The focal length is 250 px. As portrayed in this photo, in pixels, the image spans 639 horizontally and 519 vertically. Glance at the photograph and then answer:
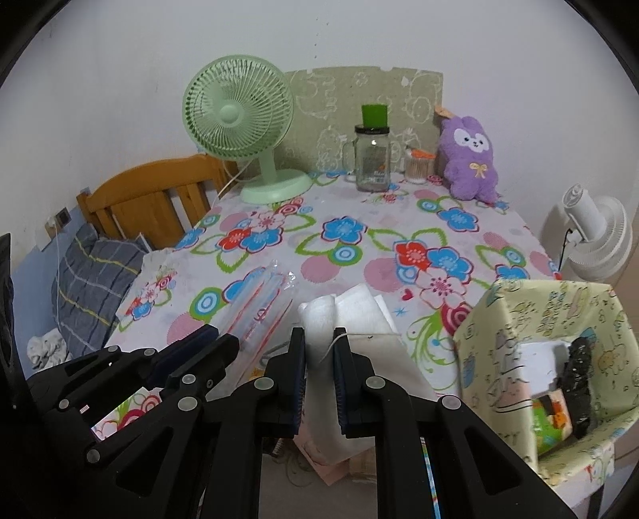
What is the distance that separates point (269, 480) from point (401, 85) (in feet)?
2.34

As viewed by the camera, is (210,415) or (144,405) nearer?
(210,415)

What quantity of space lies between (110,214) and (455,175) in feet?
4.28

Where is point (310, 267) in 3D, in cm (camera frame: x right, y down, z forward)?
(-0.9, -0.8, 33.5)

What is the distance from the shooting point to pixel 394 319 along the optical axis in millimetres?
258

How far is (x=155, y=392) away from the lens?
209 mm

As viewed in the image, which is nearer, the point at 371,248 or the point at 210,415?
the point at 210,415

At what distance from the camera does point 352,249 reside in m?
0.35

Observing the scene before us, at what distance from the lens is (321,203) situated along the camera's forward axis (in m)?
0.47

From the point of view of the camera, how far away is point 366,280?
0.31 meters

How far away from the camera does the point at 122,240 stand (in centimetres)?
76.7

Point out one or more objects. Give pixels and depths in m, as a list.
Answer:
- yellow box (495, 339): 0.133 m
- white cloth (352, 315): 0.133 m

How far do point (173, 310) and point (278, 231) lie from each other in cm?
21.6

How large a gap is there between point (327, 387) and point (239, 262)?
0.969 feet

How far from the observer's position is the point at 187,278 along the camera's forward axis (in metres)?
0.35

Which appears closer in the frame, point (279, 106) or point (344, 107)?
point (279, 106)

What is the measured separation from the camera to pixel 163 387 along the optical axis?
0.334 feet

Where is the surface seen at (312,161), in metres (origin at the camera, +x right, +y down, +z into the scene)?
(-0.014, -0.298, 0.606)
